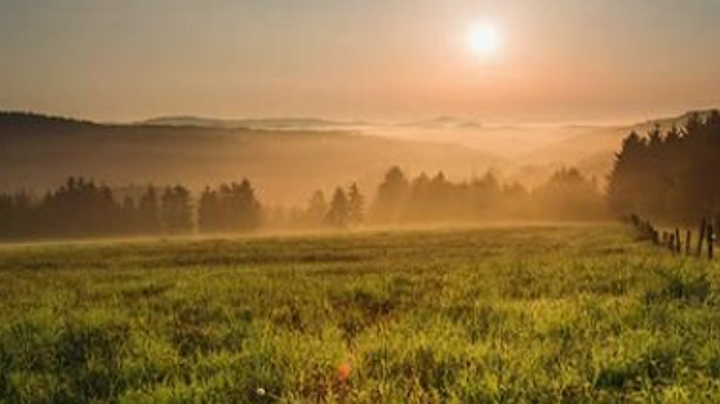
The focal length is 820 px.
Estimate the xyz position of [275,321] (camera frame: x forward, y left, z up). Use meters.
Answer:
(15.07, 1.52, -2.17)

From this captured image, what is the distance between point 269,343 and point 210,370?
1.28 metres

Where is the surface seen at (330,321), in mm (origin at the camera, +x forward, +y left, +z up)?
(14480, 504, -2089)

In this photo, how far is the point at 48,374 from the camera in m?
10.8

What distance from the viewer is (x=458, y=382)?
29.3 ft

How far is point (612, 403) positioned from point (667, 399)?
53 centimetres

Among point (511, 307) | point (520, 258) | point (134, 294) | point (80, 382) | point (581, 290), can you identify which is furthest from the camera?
point (520, 258)

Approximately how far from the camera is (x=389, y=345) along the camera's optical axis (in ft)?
36.8

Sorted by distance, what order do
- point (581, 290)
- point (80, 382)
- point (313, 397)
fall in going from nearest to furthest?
point (313, 397), point (80, 382), point (581, 290)

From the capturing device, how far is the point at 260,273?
29437 mm

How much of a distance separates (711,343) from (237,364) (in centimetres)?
612

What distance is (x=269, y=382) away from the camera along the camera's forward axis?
9519mm

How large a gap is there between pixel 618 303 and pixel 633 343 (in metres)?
4.62

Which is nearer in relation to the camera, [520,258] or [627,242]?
[520,258]

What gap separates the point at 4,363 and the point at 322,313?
18.7ft

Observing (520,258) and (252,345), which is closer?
(252,345)

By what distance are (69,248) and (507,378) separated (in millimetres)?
73151

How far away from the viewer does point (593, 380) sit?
8969 millimetres

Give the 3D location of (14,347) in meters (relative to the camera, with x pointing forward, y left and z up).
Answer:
(12.80, 5.20, -2.20)

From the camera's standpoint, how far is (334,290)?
67.7ft

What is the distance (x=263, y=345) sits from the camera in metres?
11.6

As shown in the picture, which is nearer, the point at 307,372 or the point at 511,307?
the point at 307,372

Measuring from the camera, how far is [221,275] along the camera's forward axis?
29.0m
